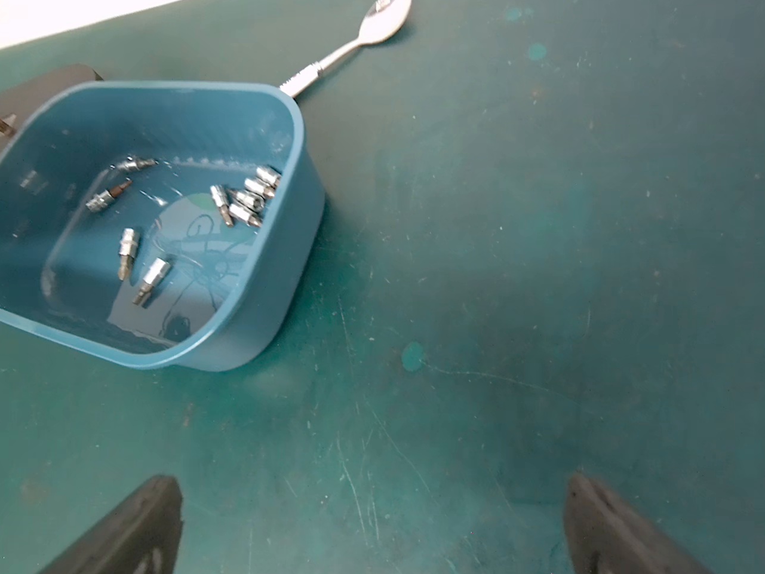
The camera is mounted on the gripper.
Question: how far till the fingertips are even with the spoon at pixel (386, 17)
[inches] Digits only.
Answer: 12.8

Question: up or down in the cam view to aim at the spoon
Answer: up

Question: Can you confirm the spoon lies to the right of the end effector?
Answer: yes

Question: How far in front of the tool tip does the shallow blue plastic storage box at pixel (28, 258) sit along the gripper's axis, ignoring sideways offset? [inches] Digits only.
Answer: 8.3

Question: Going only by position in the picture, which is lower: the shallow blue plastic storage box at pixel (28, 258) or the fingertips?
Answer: the fingertips

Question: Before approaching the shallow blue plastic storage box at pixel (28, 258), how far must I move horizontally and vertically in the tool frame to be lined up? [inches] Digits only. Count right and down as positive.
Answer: [-9.9, 1.4]

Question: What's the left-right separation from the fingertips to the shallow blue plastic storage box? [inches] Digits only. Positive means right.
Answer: -9.9

